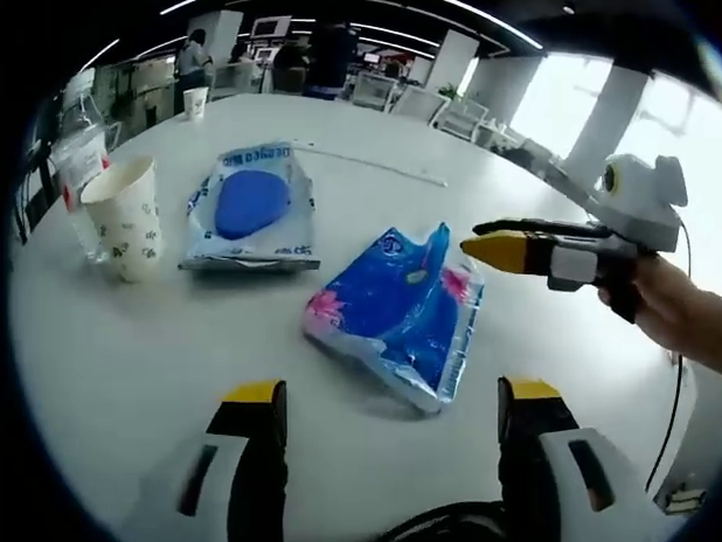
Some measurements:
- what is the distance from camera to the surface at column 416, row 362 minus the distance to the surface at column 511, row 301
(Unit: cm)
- Close to -7.0 centimeters.
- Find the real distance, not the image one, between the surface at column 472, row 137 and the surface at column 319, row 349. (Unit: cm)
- Around 323.6 centimeters, point to point.
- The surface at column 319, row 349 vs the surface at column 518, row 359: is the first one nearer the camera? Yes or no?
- yes
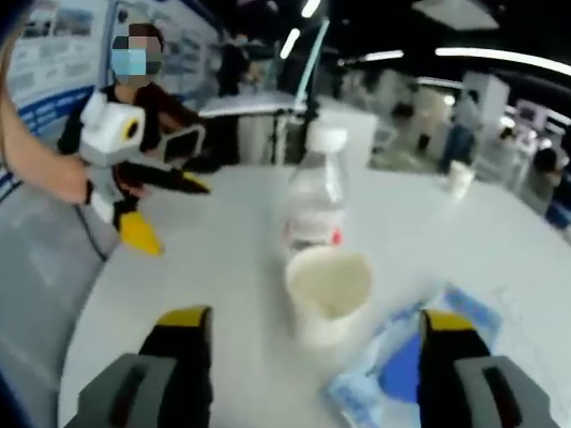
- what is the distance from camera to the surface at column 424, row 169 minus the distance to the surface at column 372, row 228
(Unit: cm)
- Close to 251.7 centimeters.
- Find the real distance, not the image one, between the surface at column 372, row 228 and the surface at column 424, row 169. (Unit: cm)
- Around 323.0 centimeters, point to point.
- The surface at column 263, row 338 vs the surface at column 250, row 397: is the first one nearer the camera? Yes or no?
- no
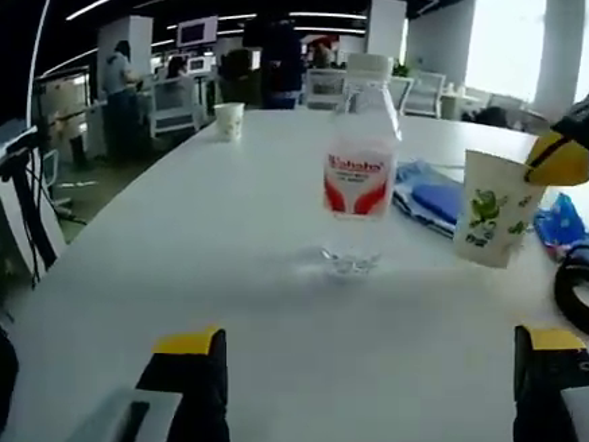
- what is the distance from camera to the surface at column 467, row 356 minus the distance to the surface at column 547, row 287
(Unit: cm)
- Close to -3.6 centimeters.
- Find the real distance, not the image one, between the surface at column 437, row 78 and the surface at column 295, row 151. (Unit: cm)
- Around 304.4 centimeters, point to point.
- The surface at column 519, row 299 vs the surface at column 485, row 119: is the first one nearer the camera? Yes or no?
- yes
